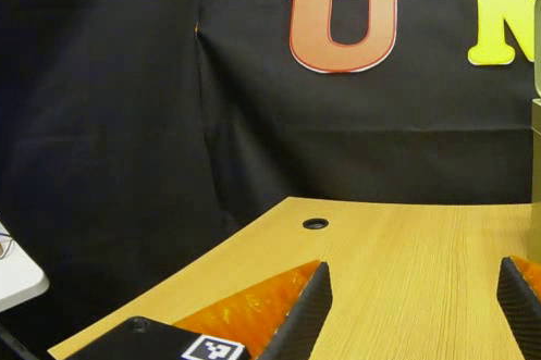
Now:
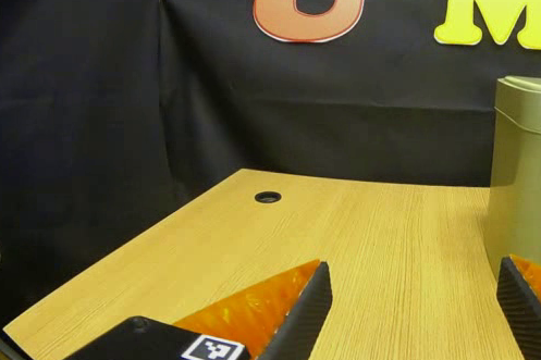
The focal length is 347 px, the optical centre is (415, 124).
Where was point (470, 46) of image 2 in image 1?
[504, 65]
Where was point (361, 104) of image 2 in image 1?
[403, 129]
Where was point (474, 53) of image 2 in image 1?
[508, 73]
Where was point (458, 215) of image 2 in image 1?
[502, 232]
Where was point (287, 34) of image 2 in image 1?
[325, 65]
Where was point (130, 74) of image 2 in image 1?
[172, 108]
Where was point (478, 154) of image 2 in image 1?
[518, 173]
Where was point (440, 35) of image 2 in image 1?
[474, 57]
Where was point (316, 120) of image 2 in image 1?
[359, 146]
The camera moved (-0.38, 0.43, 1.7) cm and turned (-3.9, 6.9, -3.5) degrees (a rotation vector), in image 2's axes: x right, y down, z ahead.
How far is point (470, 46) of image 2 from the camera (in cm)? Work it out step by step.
Same point in image 1: (504, 65)
Lens distortion: too large to triangulate
Estimated depth ≈ 82.8 cm
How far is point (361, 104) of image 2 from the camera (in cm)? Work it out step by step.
Same point in image 1: (403, 129)
Lens distortion: small
Corrected for the turn = (403, 129) rotated by (3.9, -6.9, 3.5) degrees = (361, 103)
Disparity in y = 103 - 104 = -1 px, too small to triangulate
Estimated depth ≈ 81.0 cm
